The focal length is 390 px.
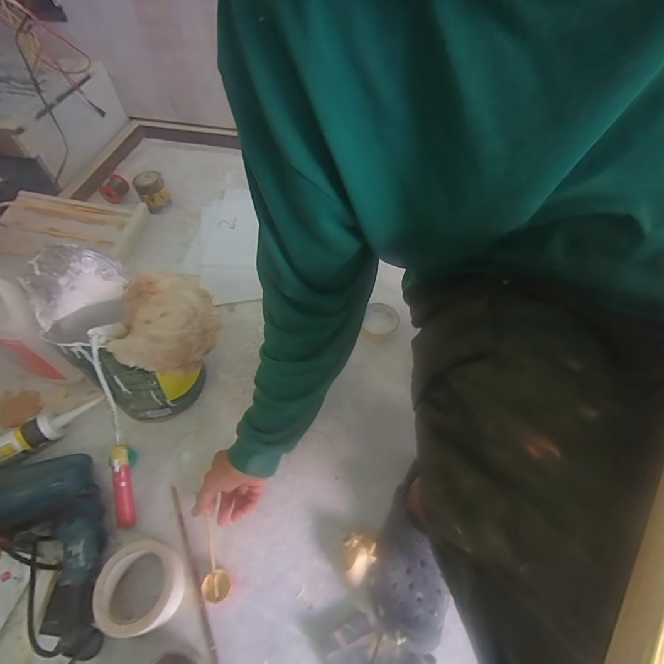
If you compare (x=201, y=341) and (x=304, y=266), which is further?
(x=201, y=341)

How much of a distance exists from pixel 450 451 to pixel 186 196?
1.02m

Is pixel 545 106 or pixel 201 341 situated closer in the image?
pixel 545 106

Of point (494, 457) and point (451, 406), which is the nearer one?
point (494, 457)

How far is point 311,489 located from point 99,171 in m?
1.02

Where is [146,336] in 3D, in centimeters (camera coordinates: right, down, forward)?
(-26.4, 0.6, 55.9)

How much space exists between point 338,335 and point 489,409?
0.19m

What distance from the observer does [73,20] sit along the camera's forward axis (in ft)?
3.36

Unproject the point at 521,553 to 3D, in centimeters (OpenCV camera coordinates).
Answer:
(9.9, 11.6, 20.9)

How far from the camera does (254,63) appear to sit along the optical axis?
8.53 inches

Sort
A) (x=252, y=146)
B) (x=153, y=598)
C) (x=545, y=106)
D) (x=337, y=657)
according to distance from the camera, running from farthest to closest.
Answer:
(x=153, y=598) > (x=337, y=657) > (x=252, y=146) > (x=545, y=106)

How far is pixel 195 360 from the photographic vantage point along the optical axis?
595mm

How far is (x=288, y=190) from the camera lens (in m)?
0.29

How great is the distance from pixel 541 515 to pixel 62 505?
25.09 inches

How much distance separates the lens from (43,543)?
577mm

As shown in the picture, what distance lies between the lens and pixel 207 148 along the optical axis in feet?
3.84

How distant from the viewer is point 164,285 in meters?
0.60

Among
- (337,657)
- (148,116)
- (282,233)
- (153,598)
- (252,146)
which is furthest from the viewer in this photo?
(148,116)

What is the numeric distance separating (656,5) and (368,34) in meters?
0.12

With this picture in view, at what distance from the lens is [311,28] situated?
0.633 ft

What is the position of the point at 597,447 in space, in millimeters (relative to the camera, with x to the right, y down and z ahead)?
(148, 64, 222)

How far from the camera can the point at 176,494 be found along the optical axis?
0.62 metres

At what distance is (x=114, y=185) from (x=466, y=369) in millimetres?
1076
